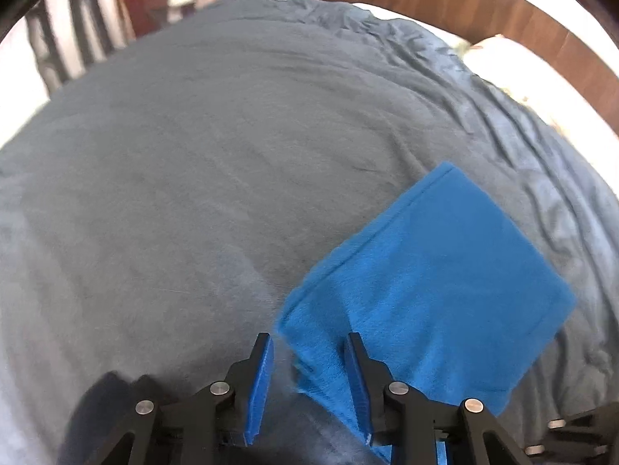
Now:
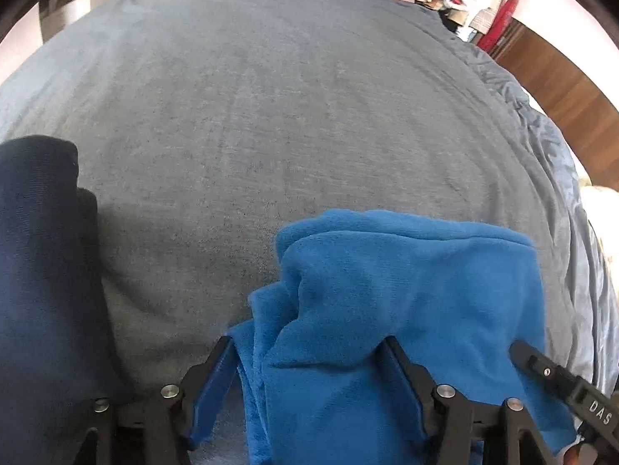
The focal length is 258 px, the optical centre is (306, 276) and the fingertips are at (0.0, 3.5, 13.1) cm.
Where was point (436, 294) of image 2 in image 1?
[395, 284]
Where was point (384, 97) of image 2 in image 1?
[259, 127]
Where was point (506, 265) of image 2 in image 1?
[441, 208]
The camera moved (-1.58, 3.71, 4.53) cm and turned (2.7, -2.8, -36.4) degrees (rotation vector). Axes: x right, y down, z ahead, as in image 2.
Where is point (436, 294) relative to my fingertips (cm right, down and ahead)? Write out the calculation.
In image 1: (395, 284)
Lens distortion: too large to triangulate
Depth by eye ≈ 12.0 cm
Right of the camera ≈ 6.6 cm
Down from the camera ≈ 0.9 cm
From the fingertips = (right, down, depth) - fingertips = (6.6, 0.9, 12.0) - (0.0, 3.5, 13.1) = (6.6, -2.6, -1.1) cm
Would closing now pinch that exact spot? no
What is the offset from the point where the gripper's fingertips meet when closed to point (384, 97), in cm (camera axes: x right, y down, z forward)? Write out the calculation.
In image 1: (259, 127)
Lens distortion: too large to triangulate
Depth by eye ≈ 20.3 cm
Right of the camera ≈ 7.8 cm
Down from the camera ≈ -17.8 cm
From the fingertips = (right, down, depth) - fingertips = (7.8, -17.8, 20.3) - (0.0, 3.5, 13.1) = (7.8, -21.3, 7.2) cm
Would closing now pinch that exact spot? no
